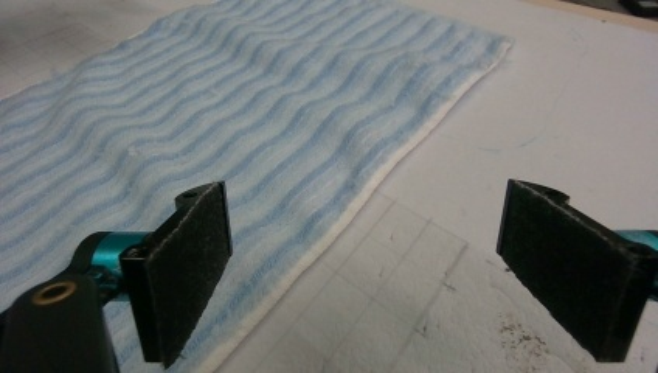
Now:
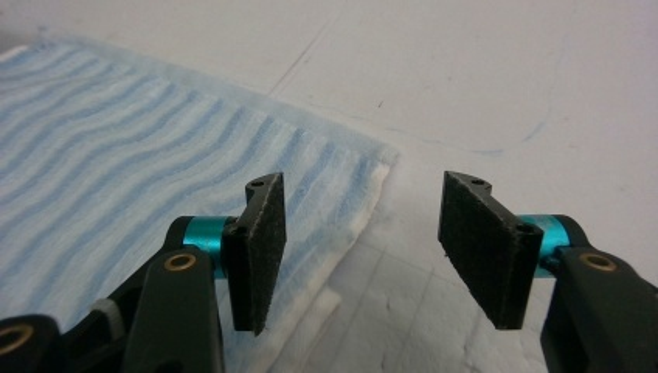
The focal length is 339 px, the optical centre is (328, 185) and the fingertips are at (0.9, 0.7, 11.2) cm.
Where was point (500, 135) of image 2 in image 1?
[500, 140]
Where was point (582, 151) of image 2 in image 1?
[564, 160]
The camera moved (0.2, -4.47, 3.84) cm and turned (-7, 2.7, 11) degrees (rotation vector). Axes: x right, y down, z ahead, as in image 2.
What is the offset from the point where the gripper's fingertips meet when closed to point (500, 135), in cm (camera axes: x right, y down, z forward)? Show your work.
In image 1: (500, 140)
Lens distortion: small
Corrected for the turn = (500, 140) rotated by (7, -2.7, -11) degrees = (469, 68)
Shift in y = 68 − 135 = -67 px
Pixels from centre = 68 − 185 = -117 px
Depth = (focal length × move down − pixels from centre × move ahead) ÷ shift = (339 × (-4.47) − (-117) × 3.84) ÷ (-67) = (-1515.33 − (-449.28)) ÷ (-67) = -1066.05 ÷ (-67) = 15.9 cm
Right of the camera = (x − centre x) × depth ÷ focal length = (500 − 328) × 15.9 ÷ 339 = 8.1 cm
Down from the camera = (y − centre y) × depth ÷ focal length = (135 − 185) × 15.9 ÷ 339 = -2.3 cm
Offset = (right, down, depth) − fingertips = (8.1, -2.3, 15.9) − (0.9, 0.7, 11.2) = (7.2, -3.0, 4.7) cm
Would closing now pinch that exact spot? no
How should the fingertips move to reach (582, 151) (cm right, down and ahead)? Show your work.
In image 1: (564, 160)
Lens distortion: small
Corrected for the turn = (564, 160) rotated by (7, -2.7, -11) degrees = (534, 76)
Shift in y = 76 − 151 = -75 px
Pixels from centre = 76 − 185 = -109 px
Depth = (focal length × move down − pixels from centre × move ahead) ÷ shift = (339 × (-4.47) − (-109) × 3.84) ÷ (-75) = (-1515.33 − (-418.56)) ÷ (-75) = -1096.77 ÷ (-75) = 14.6 cm
Right of the camera ≈ 11.1 cm
Down from the camera ≈ -1.5 cm
Offset = (right, down, depth) − fingertips = (11.1, -1.5, 14.6) − (0.9, 0.7, 11.2) = (10.2, -2.2, 3.4) cm
Would closing now pinch that exact spot? no
